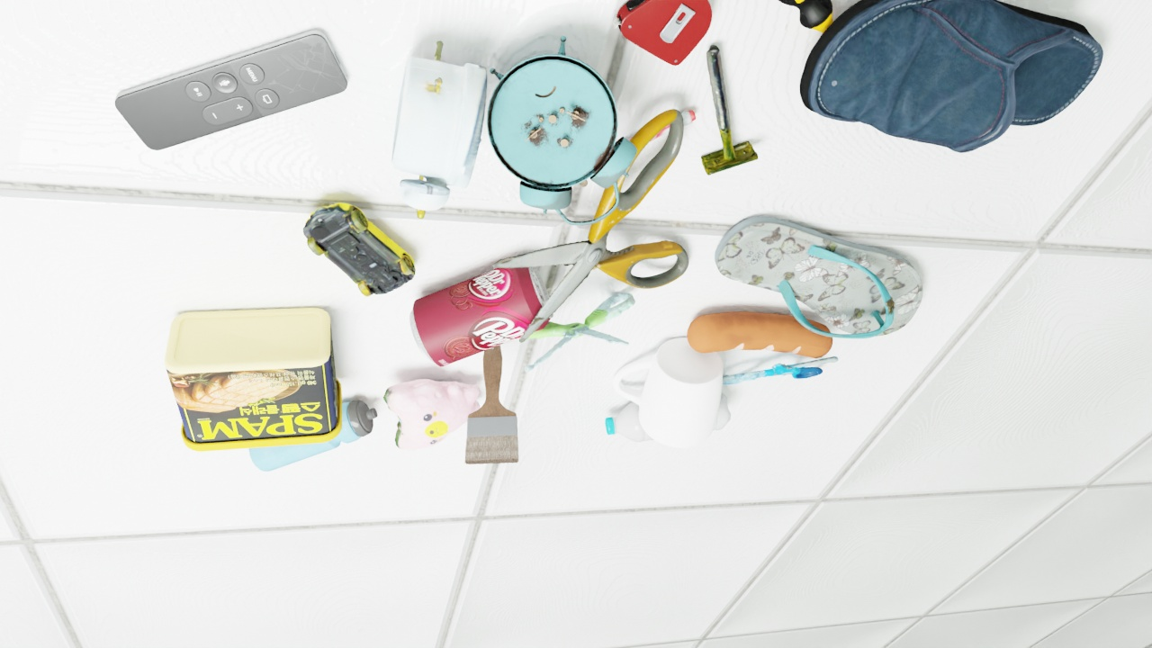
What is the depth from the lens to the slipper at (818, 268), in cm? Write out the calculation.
Opposite edges: (716, 251), (917, 310)
Actual span across the view ~ 20.1 cm
Span in the image = sqrt((917 - 716)**2 + (310 - 251)**2) = 209 px
Focal length ~ 830 px
Depth = focal length * actual span / span in the image = 830 * 20.1 / 209 = 79.8 cm
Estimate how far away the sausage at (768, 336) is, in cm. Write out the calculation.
Opposite edges: (686, 334), (832, 339)
Actual span across the view ~ 14.7 cm
Span in the image = sqrt((832 - 686)**2 + (339 - 334)**2) = 146 px
Depth = focal length * actual span / span in the image = 830 * 14.7 / 146 = 83.6 cm
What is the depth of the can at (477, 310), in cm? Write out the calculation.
Opposite edges: (416, 337), (542, 289)
Actual span across the view ~ 11.7 cm
Span in the image = sqrt((542 - 416)**2 + (337 - 289)**2) = 135 px
Depth = focal length * actual span / span in the image = 830 * 11.7 / 135 = 71.9 cm
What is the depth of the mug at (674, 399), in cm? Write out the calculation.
Opposite edges: (609, 419), (728, 418)
Actual span across the view ~ 12.3 cm
Span in the image = sqrt((728 - 609)**2 + (419 - 418)**2) = 119 px
Depth = focal length * actual span / span in the image = 830 * 12.3 / 119 = 85.8 cm
